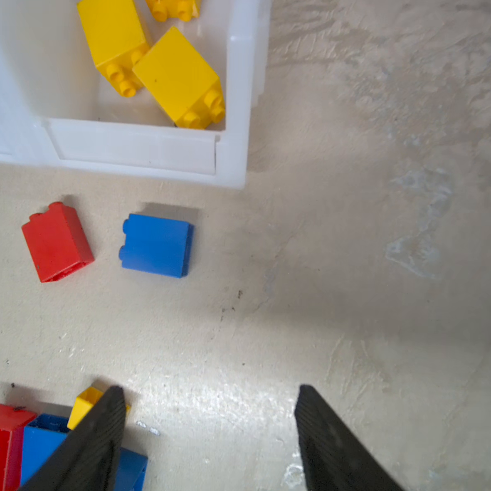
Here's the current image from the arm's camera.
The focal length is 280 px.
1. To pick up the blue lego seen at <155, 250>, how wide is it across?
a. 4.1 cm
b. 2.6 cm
a
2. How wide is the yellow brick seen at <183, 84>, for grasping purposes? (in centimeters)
3.2 cm
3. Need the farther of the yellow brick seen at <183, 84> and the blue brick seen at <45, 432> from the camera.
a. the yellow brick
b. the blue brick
b
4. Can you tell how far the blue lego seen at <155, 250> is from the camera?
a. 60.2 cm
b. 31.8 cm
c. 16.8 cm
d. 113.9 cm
c
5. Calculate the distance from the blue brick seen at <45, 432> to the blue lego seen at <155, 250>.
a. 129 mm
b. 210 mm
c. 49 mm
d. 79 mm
a
